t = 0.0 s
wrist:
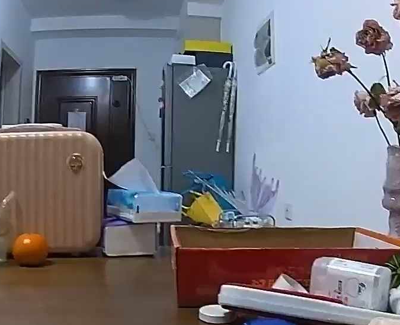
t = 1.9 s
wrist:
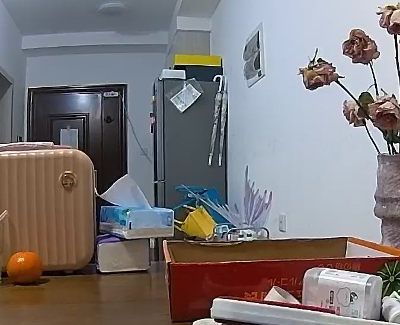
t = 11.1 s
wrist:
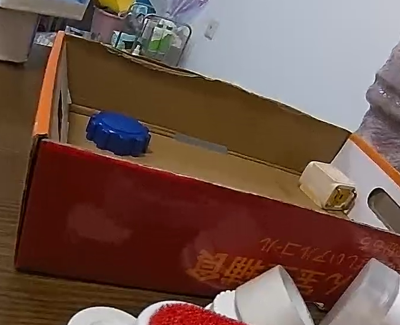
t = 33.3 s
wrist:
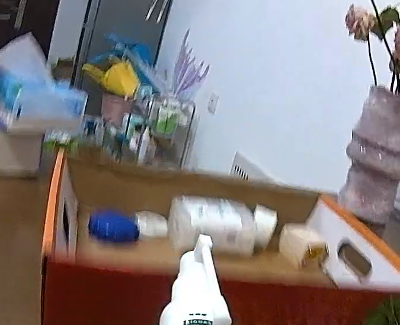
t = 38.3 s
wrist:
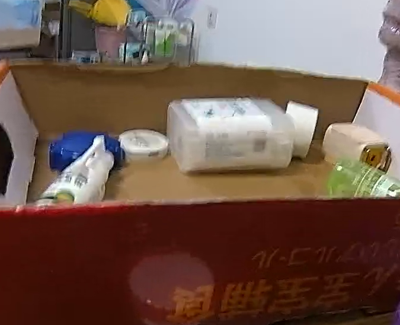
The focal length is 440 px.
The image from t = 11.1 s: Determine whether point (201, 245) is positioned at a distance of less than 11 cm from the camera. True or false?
False
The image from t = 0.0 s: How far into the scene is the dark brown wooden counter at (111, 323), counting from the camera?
Somewhere near 43 cm.
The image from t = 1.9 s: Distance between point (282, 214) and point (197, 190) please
Somewhere around 94 cm.
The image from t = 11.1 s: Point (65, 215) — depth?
19 cm, roughly.
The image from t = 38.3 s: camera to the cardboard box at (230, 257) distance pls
Estimated at 16 cm.
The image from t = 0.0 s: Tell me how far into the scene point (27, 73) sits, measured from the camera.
Point (27, 73) sits about 465 cm away.
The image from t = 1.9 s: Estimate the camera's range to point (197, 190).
Its depth is about 312 cm.
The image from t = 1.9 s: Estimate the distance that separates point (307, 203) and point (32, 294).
Just about 156 cm.
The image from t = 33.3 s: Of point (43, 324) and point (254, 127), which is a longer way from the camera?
Point (254, 127) is farther.
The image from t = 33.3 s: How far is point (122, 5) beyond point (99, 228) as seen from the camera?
Close to 251 cm.
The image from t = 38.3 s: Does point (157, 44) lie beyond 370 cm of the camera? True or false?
False
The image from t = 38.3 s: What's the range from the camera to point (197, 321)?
Roughly 17 cm from the viewpoint.
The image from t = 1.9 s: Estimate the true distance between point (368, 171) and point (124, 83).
Estimated: 404 cm.
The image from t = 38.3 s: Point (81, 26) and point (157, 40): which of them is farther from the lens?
Point (81, 26).
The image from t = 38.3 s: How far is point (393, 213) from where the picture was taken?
Maybe 17 cm.
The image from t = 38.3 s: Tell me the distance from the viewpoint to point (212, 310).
17 cm.
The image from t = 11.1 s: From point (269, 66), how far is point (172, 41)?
71 cm
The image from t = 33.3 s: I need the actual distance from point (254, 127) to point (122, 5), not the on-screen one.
I'd say 174 cm.
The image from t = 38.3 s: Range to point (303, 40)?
I'd say 127 cm.
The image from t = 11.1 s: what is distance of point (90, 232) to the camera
Around 19 cm.
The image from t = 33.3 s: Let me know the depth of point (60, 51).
Close to 447 cm.
